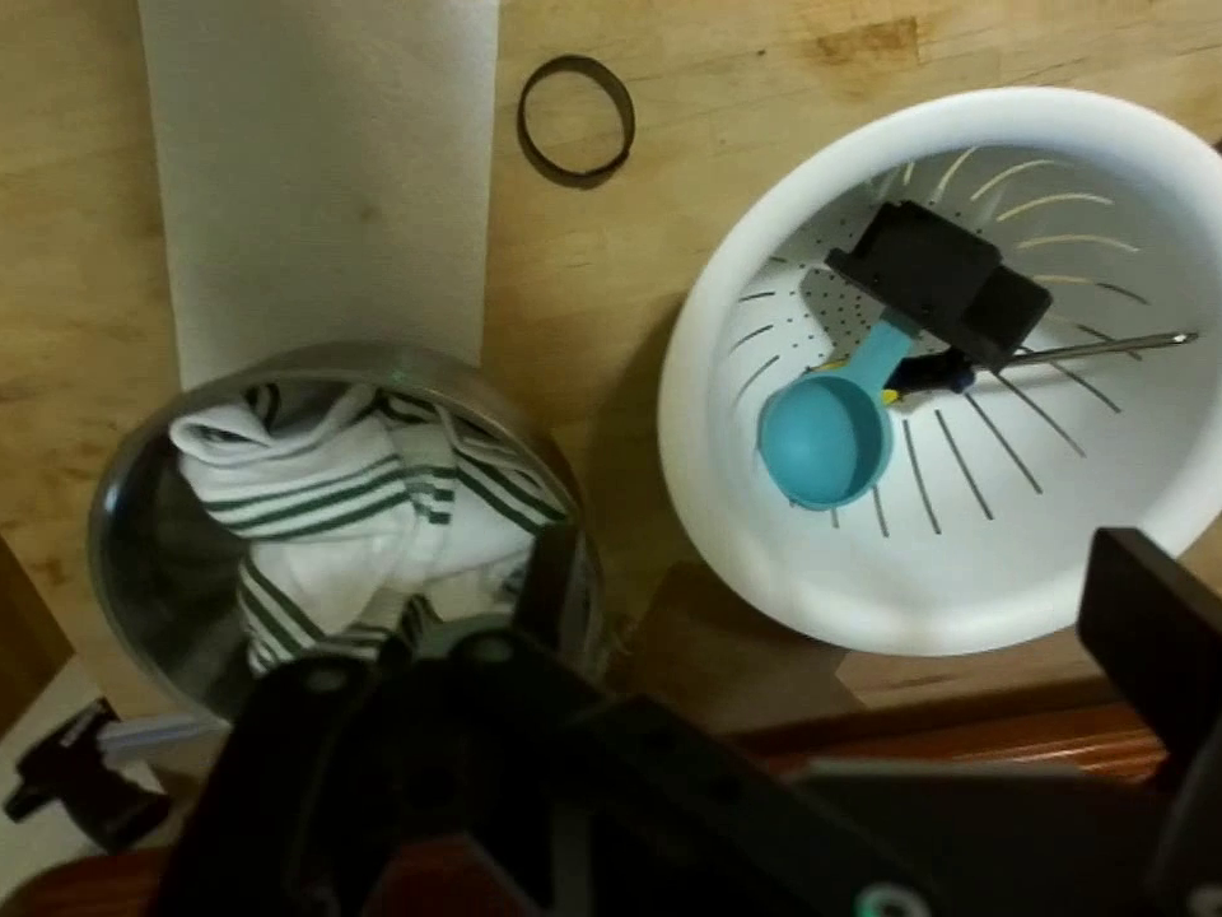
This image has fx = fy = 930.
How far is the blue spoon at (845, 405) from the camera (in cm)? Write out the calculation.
Physical span ≈ 6.0 cm
Endpoints: (820, 371), (887, 462)
Span in the image = √((887 − 820)² + (462 − 371)²) = 113 px
Distance = focal length × physical span ÷ span in the image = 930 × 6.0 ÷ 113 = 49.4 cm
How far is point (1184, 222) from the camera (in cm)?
37.2
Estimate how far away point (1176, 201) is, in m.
0.363
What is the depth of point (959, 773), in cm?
9.7
